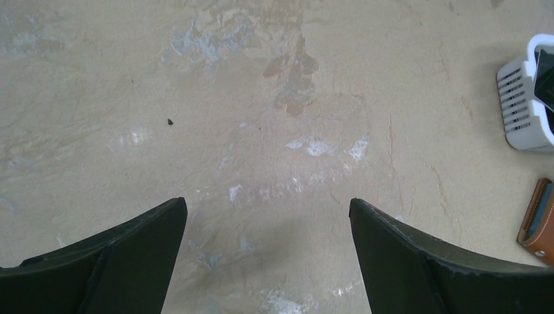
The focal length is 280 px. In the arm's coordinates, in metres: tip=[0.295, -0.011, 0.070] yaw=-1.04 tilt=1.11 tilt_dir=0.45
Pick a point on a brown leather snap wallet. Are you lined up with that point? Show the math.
Brown leather snap wallet: at (536, 237)
Spot straight below the gripper: (255, 213)
Gap right in the image: about 0.236 m
Gap up in the image: about -0.017 m
Image right, in the arm's axes = (cos(yaw), sin(yaw)) = (cos(-1.04), sin(-1.04)) = (0.506, -0.862)
Image up, in the arm's axes = (-sin(yaw), cos(yaw)) = (0.862, 0.506)
Move = gap right * image right + gap up * image up = 0.236 * (0.506, -0.862) + (-0.017) * (0.862, 0.506) = (0.105, -0.212) m
New position = tip + move = (0.295, -0.011) + (0.105, -0.212) = (0.400, -0.223) m
Length of the move = sqrt(0.105^2 + (-0.212)^2) = 0.237 m
Lined up (within 0.02 m)? 0.237 >= 0.02, so no
